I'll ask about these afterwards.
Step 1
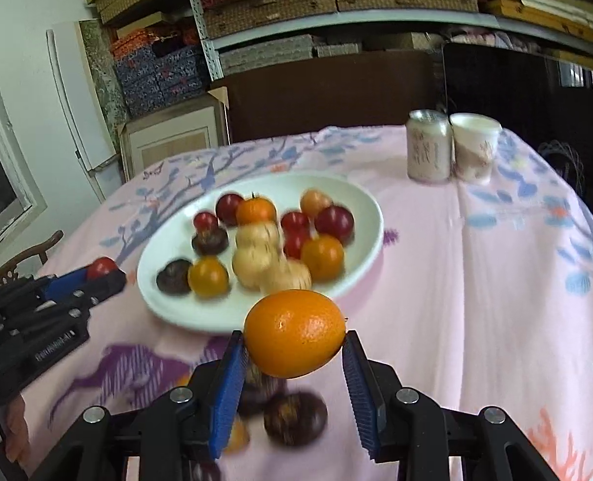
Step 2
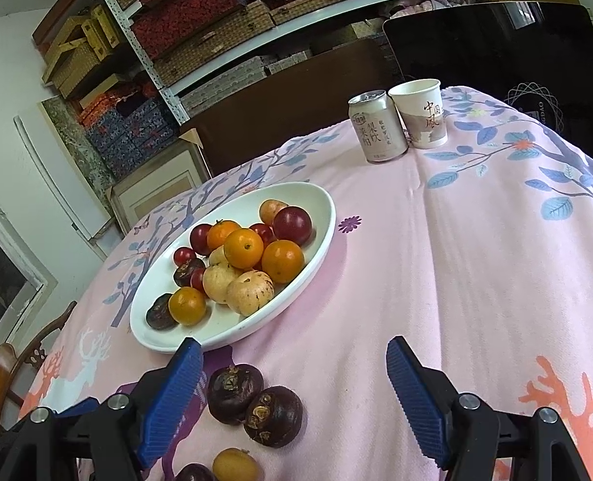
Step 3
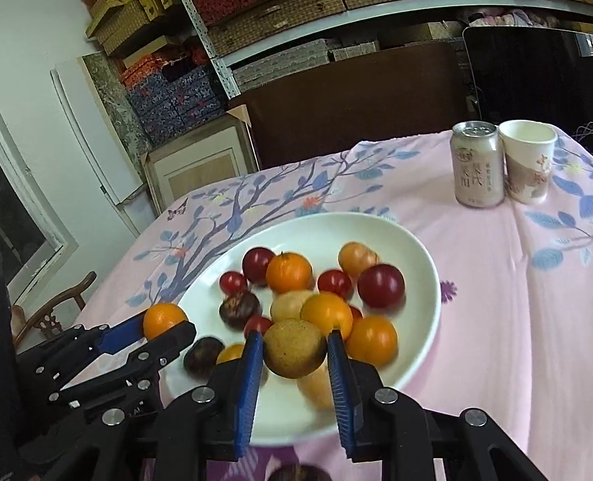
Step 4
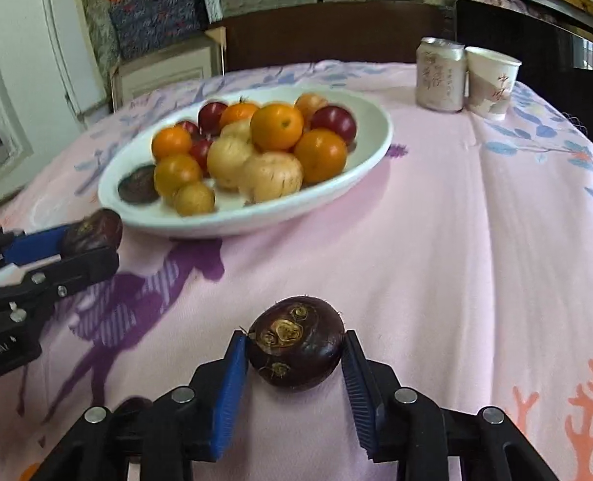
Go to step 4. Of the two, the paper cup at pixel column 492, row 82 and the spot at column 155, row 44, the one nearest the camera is the paper cup at pixel column 492, row 82.
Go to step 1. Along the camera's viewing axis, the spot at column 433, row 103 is 0.96 meters out.
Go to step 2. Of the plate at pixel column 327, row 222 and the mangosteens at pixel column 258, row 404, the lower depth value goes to the mangosteens.
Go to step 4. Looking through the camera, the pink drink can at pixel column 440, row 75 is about 0.29 meters away.
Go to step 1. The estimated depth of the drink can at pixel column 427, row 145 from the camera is 0.35 meters.
